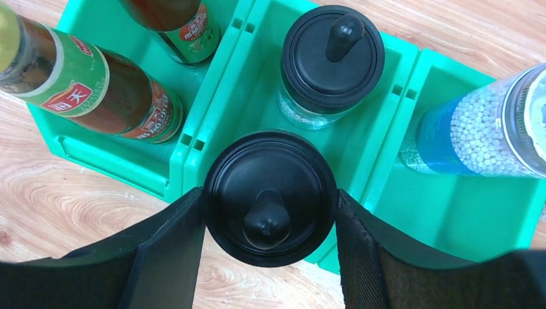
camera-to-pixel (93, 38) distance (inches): 9.6
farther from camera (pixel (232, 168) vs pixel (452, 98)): pixel (452, 98)
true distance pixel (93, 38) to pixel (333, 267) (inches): 10.1
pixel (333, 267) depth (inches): 9.7
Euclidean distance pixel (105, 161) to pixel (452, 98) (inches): 10.7
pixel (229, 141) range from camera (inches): 10.7
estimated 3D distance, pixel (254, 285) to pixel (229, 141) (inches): 5.3
